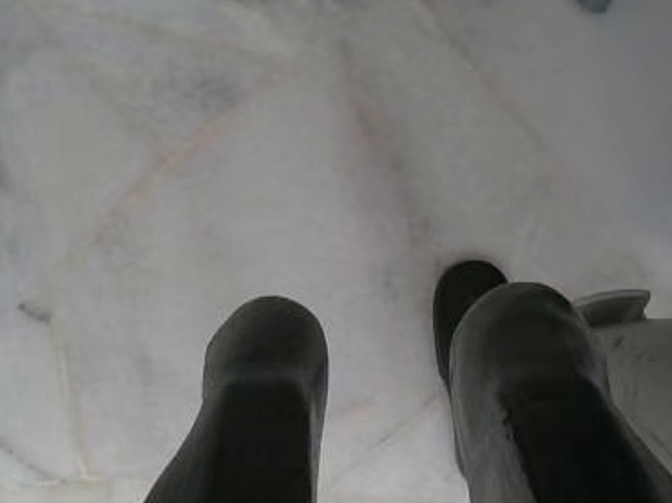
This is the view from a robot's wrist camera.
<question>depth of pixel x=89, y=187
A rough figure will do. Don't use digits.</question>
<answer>sixty-two centimetres</answer>
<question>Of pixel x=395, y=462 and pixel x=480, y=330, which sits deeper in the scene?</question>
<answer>pixel x=395, y=462</answer>
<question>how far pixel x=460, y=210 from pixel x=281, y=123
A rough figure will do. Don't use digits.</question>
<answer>sixteen centimetres</answer>
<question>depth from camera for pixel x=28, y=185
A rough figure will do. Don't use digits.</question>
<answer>sixty-two centimetres</answer>
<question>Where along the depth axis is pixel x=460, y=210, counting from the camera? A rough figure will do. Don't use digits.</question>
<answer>sixty centimetres</answer>
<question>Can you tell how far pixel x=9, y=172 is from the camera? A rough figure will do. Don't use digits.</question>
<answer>sixty-two centimetres</answer>
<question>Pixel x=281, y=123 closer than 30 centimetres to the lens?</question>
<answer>no</answer>
